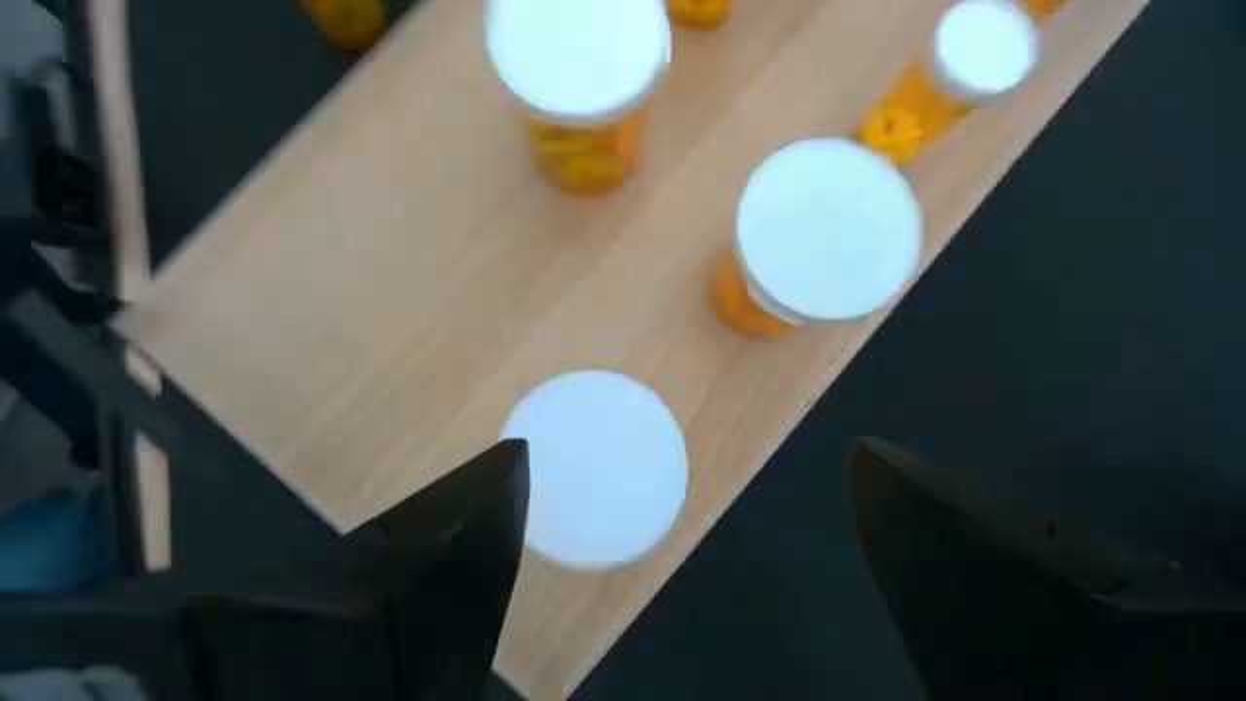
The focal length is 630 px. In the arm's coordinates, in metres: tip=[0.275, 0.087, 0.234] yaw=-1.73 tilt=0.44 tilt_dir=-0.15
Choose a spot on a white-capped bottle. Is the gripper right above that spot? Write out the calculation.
White-capped bottle: pixel (594, 468)
Going straight down, the gripper lands at: (672, 446)
Error right in the picture ≈ -0.018 m
Error up in the picture ≈ -0.005 m
Picture right, in the arm's axes = (cos(yaw), sin(yaw)) = (cos(-1.73), sin(-1.73)) = (-0.159, -0.987)
Picture up, in the arm's axes = (-sin(yaw), cos(yaw)) = (0.987, -0.159)
Move = error right · picture right + error up · picture up = -0.018 · (-0.159, -0.987) + (-0.005) · (0.987, -0.159) = (-0.002, 0.019) m
Target = tip + move = (0.275, 0.087) + (-0.002, 0.019) = (0.273, 0.106) m
Length of the move = √((-0.002)² + 0.019²) = 0.019 m
Lined up (within 0.02 m)? 0.019 < 0.02, so yes
